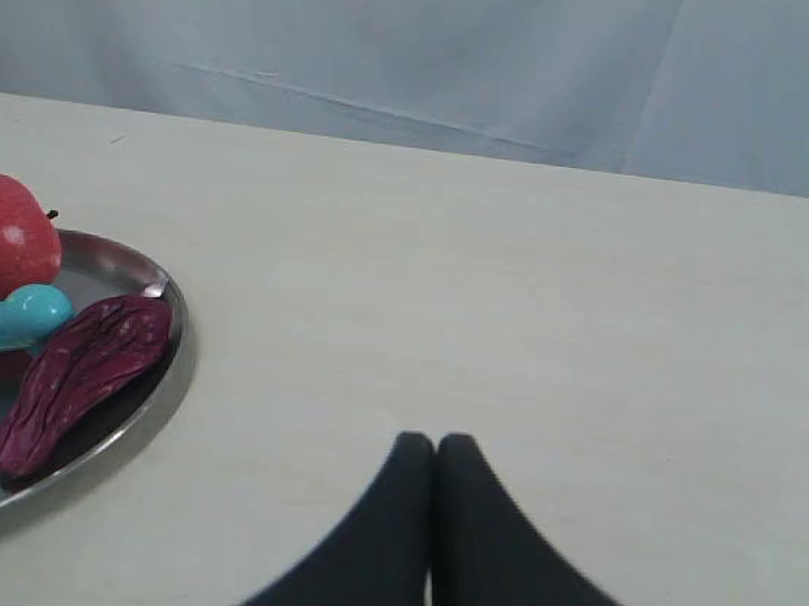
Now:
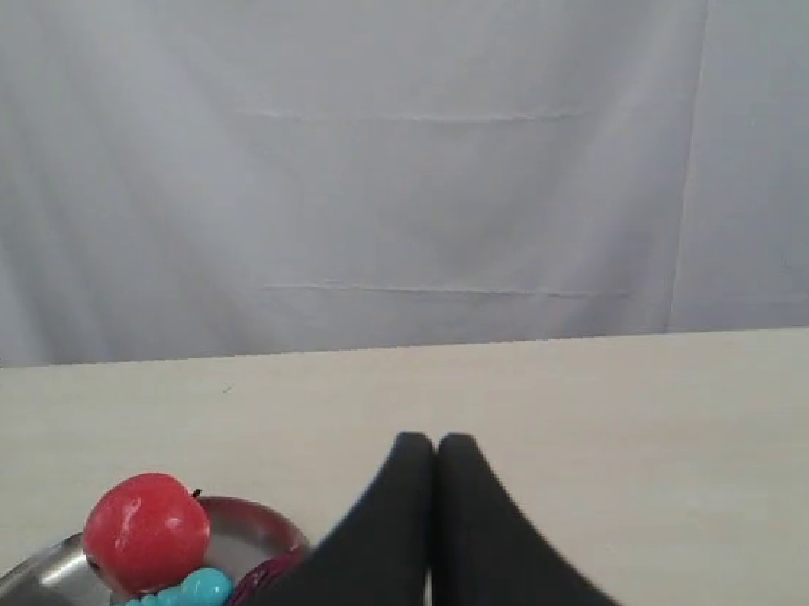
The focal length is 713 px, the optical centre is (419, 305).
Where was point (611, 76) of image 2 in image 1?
out of view
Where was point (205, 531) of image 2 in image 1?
[54, 257]
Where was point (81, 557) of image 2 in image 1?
out of view
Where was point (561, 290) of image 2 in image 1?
[511, 134]
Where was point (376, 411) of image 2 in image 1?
[288, 187]
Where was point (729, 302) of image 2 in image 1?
[678, 178]
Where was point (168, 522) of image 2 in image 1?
[7, 229]
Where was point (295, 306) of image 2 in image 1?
[215, 93]
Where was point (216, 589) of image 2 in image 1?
[53, 310]
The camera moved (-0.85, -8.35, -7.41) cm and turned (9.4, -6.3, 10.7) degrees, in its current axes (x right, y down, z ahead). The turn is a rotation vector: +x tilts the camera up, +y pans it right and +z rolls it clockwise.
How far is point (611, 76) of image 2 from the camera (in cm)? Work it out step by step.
Match in image 1: out of view, so can't triangulate
Depth by eye: about 94.7 cm
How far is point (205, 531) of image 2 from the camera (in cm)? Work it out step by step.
Match in image 1: (54, 257)
Lens distortion: small
Without the rotation = (54, 257) rotated by (-9.4, 6.3, -10.7) degrees = (153, 432)
Disparity in y = 432 - 531 = -99 px
Pixels from centre = 432 - 305 = 127 px
Depth = (focal length * move down - pixels from centre * move ahead) / disparity = (713 * (-8.35) - 127 * (-7.41)) / (-99) = (-5953.55 - (-941.07)) / (-99) = -5012.48 / (-99) = 50.6 cm
